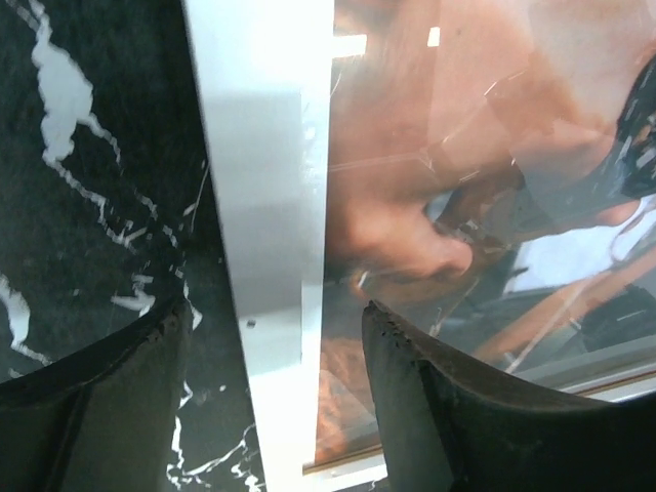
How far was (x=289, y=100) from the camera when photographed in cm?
10.7

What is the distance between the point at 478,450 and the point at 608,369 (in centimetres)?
30.4

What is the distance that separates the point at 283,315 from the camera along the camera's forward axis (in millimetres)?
161

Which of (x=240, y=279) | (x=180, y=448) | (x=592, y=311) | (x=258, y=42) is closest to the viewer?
(x=258, y=42)

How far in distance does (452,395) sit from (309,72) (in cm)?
7.7

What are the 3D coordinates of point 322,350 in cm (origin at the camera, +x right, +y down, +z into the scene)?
(-0.3, 4.4, 18.7)

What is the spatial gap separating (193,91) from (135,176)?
2.8 centimetres

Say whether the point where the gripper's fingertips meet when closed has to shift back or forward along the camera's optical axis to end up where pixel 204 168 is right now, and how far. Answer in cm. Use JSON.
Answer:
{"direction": "back", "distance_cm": 3.1}

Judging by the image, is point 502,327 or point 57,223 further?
point 502,327

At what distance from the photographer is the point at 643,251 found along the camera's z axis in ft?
0.72

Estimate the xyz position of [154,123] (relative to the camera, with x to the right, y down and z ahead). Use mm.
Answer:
(-42, -30, 104)

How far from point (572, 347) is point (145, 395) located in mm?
254

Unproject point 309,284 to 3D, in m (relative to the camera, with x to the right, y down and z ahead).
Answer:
(-0.007, 0.013, 0.156)

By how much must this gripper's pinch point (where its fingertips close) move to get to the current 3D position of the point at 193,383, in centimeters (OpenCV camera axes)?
(-3.9, 3.9, 3.4)

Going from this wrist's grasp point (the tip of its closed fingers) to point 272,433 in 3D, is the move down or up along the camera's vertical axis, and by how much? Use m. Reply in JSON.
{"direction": "down", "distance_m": 0.074}

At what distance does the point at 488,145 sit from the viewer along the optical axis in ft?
0.47

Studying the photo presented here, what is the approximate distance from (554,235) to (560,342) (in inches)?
4.01

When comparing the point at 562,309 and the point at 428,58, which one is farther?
the point at 562,309

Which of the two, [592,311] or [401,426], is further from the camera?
[592,311]

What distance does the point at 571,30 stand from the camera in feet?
0.41

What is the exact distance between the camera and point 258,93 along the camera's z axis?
0.10 meters

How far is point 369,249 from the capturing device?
0.16 m

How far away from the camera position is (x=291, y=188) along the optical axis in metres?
0.12

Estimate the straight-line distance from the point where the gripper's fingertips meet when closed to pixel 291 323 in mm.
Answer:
21

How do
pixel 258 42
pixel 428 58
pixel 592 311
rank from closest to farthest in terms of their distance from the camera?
pixel 258 42
pixel 428 58
pixel 592 311

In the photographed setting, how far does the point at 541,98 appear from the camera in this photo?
13.8 centimetres
